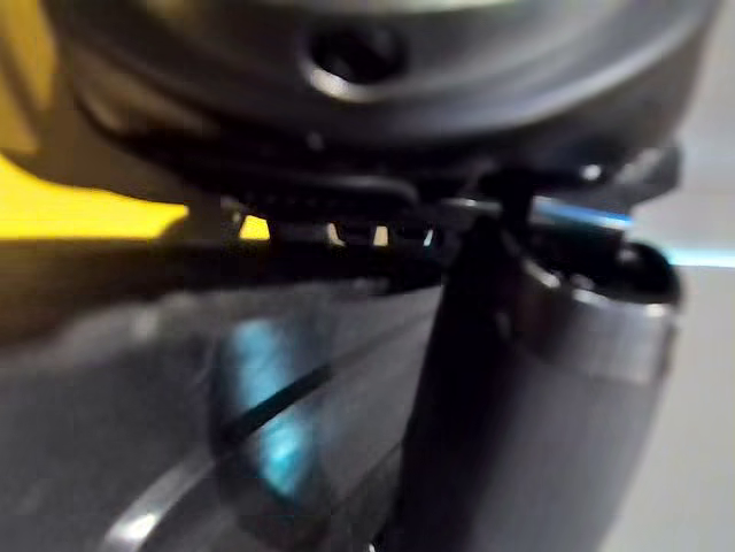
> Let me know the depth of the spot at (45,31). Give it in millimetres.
I'd estimate 51 mm.
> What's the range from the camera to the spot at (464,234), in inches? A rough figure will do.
It's 3 in away.
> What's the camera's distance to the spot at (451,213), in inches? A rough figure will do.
That's 3 in.
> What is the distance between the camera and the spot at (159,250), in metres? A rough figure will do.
0.06 m, roughly.
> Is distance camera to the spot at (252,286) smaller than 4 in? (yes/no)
yes
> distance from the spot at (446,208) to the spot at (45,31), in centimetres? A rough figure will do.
The distance is about 7 cm.
